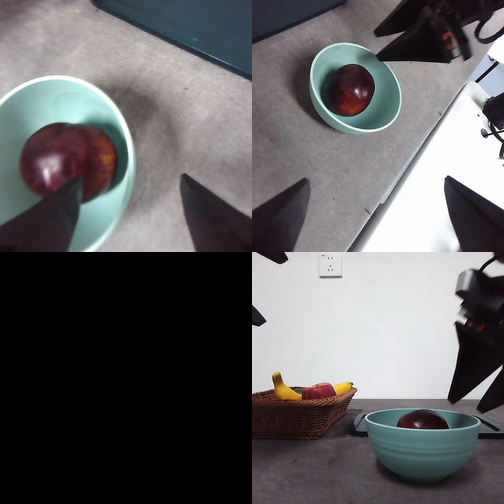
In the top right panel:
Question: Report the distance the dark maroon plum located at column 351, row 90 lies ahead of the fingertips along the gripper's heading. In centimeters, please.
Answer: Roughly 17.3 centimeters.

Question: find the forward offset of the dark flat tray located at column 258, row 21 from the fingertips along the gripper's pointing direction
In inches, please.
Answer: I'd say 9.1 inches.

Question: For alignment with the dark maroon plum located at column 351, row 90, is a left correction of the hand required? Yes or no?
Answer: yes

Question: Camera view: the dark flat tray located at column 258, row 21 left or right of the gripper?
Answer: Left for the dark flat tray located at column 258, row 21.

